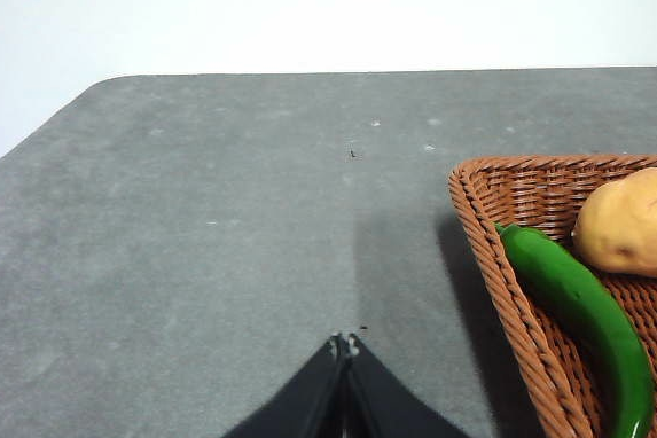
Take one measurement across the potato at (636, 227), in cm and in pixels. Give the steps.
Physical span ≈ 6.2 cm
Endpoints: (636, 171), (636, 274)
Span in the image = 274 − 171 = 103 px
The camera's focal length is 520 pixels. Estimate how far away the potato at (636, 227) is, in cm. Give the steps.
Depth = focal length × physical span / span in the image = 520 × 6.2 / 103 = 31.3 cm
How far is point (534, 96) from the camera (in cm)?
62.3
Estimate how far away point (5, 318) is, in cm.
31.3
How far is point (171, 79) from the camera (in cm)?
70.7
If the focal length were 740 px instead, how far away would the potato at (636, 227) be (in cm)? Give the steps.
Depth = focal length × physical span / span in the image = 740 × 6.2 / 103 = 44.5 cm
